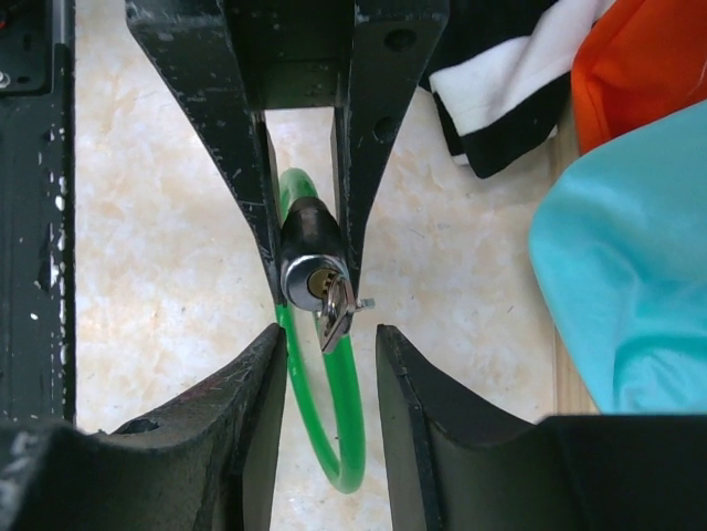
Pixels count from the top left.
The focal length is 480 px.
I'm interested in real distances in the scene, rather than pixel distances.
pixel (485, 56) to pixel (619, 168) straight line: 14.1 centimetres.
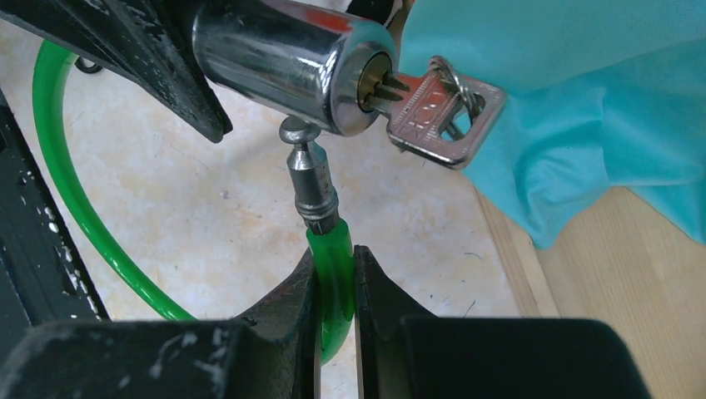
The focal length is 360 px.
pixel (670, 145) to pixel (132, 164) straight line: 52.1 centimetres.
